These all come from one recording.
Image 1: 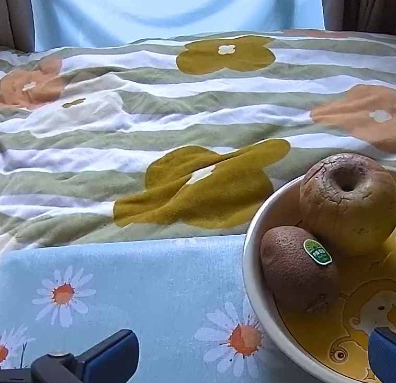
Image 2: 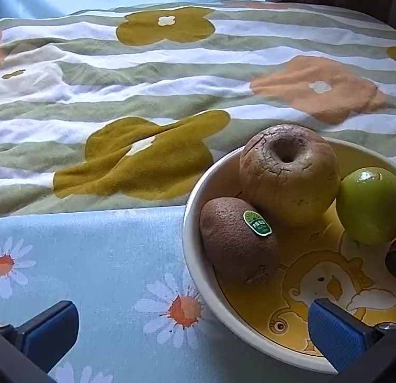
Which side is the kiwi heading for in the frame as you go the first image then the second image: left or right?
Left
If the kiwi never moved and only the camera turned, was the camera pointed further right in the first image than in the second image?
No
